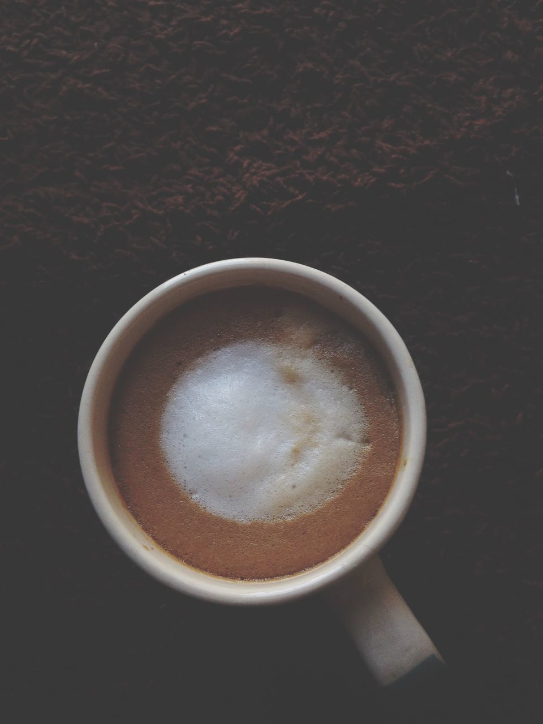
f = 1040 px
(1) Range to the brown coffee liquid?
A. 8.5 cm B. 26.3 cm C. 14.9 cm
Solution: B
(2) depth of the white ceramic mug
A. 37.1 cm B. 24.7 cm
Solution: B
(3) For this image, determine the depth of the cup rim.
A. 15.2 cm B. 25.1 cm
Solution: B
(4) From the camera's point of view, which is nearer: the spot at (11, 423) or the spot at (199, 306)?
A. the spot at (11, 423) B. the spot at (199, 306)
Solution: B
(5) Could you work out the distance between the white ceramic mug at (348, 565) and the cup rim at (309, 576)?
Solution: 1.1 cm
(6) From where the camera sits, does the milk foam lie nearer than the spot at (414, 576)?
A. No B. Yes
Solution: B
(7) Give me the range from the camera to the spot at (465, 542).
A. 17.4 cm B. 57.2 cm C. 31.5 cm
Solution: C
